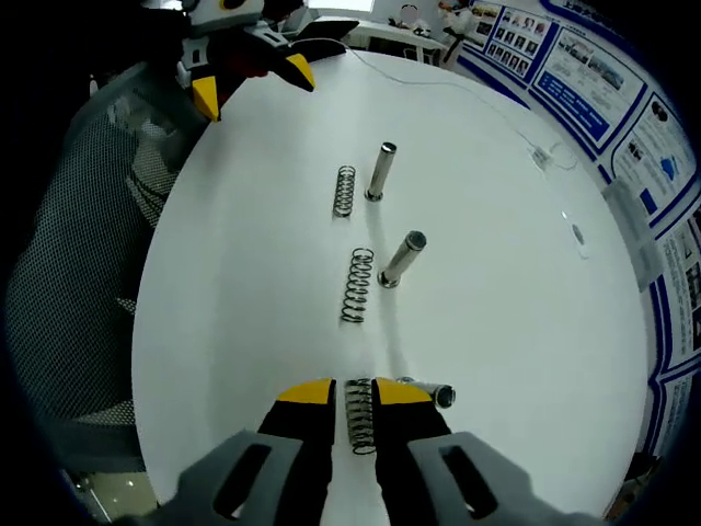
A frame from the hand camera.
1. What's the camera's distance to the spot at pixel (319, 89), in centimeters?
Around 29.6 centimeters
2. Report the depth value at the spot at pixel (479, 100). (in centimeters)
Around 41.9 centimeters
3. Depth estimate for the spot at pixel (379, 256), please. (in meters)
Around 0.179 meters
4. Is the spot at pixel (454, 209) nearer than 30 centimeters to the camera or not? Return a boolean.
True
